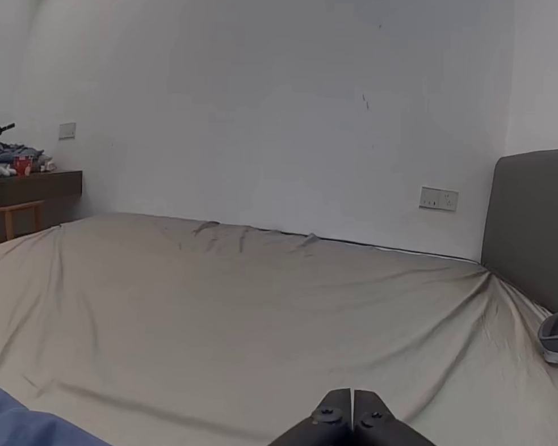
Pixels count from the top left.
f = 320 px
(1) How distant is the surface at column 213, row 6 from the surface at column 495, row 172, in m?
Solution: 1.7 meters
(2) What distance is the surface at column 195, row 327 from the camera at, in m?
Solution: 0.6 meters
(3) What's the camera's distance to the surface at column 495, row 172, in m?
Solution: 1.2 meters
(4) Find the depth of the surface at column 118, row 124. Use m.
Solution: 1.7 meters
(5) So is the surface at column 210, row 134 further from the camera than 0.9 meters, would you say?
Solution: Yes
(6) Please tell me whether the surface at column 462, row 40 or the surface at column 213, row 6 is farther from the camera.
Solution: The surface at column 213, row 6
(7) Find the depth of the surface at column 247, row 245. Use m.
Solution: 1.2 meters
